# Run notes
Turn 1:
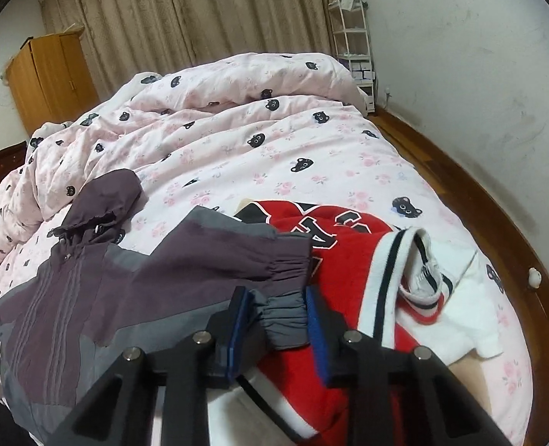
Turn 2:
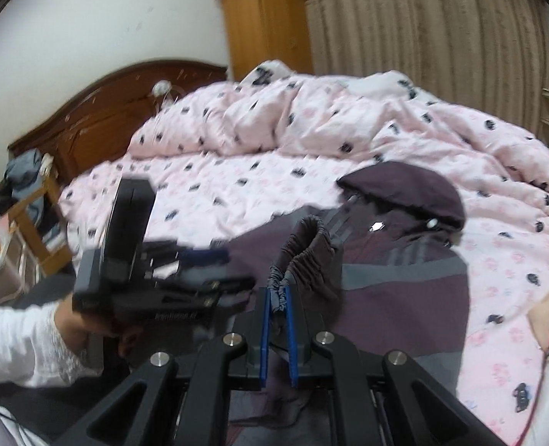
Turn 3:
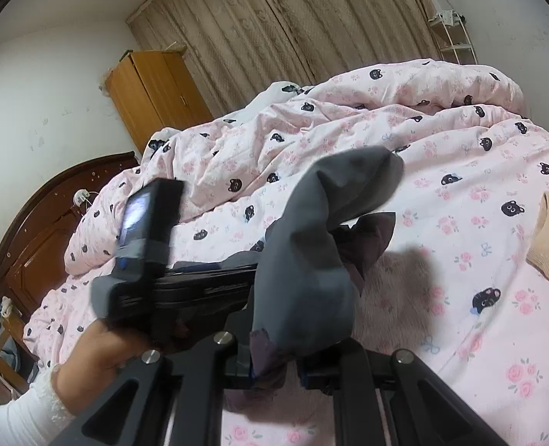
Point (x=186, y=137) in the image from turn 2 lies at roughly 78.8 cm from the camera.
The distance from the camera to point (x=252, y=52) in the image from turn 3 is 166.4 cm.
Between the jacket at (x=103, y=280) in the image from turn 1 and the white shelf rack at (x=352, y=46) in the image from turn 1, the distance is 205.8 cm.
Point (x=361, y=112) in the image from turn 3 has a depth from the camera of 41.6 cm.
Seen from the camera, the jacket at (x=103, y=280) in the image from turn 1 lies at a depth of 23.6 cm.
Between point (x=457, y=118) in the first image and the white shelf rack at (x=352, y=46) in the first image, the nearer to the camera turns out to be point (x=457, y=118) in the first image.
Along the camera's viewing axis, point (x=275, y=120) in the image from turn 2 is 60.3 cm out.
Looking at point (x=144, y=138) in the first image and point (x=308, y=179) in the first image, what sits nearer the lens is point (x=308, y=179) in the first image.
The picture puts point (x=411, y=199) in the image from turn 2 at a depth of 34.3 cm.
